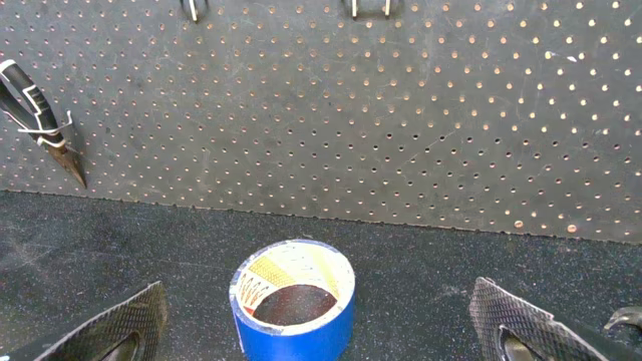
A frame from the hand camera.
The tape roll sits on which side of the fingers, left or right? Answer in JSON.
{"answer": "left"}
Current distance from fingertips to the dark pegboard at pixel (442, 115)? (in millimeters) Answer in JSON.
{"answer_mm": 261}
